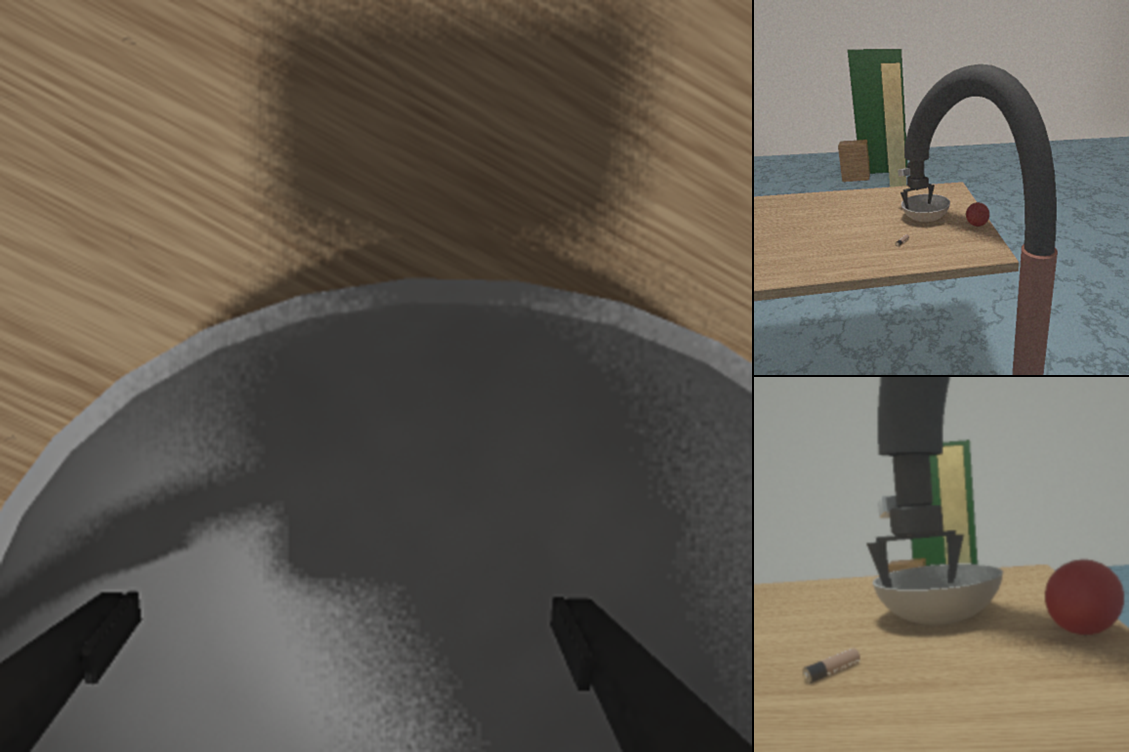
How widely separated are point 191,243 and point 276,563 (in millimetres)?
77

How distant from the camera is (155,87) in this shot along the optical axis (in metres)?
0.116

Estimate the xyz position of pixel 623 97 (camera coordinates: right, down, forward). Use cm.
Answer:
(5.0, -5.5, 11.2)

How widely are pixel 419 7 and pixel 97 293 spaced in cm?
8.9

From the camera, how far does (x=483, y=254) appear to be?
4.71 inches

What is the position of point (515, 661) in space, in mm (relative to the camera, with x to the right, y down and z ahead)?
(36, 74, 137)

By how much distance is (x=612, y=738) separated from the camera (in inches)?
5.05

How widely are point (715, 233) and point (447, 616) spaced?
0.107 m

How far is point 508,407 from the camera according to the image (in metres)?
0.114

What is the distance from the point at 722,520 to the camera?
0.342 ft

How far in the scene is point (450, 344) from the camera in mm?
97

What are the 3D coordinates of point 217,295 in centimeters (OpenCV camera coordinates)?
(-3.5, -1.8, 12.5)

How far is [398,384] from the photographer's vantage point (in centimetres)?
11.1

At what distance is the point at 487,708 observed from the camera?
14.0 centimetres

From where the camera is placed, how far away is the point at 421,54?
0.112 meters
